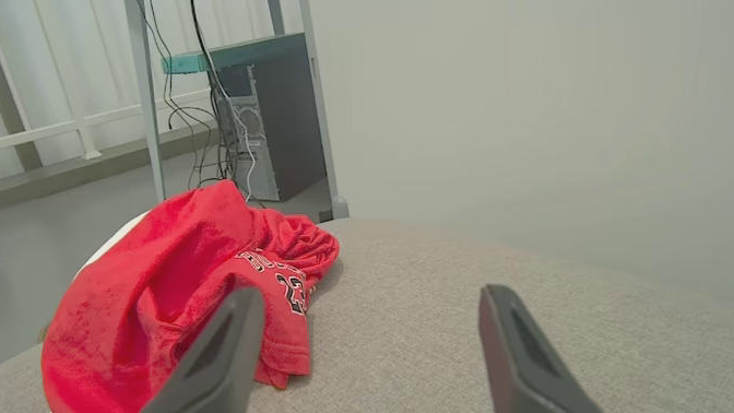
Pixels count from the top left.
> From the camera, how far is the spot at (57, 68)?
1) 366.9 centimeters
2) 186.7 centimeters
2) 186.7 centimeters
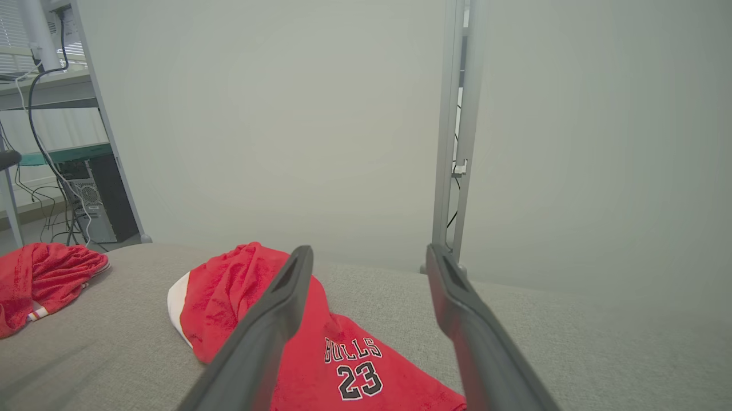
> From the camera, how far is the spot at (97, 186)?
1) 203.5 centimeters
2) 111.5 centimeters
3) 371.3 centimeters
2) 111.5 centimeters
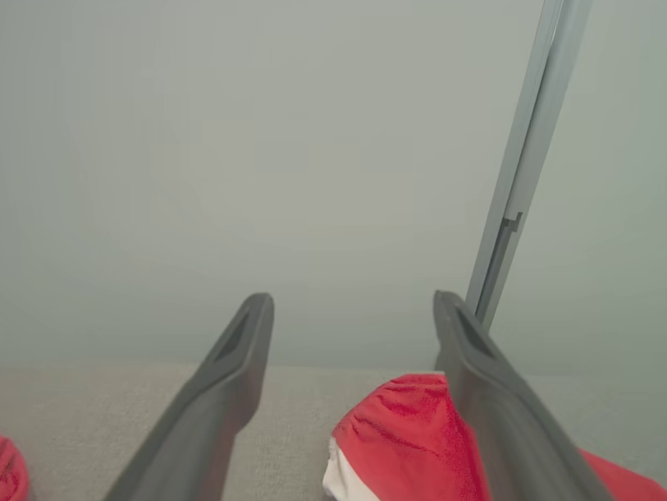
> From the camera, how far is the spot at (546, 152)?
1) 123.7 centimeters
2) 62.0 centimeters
2) 62.0 centimeters
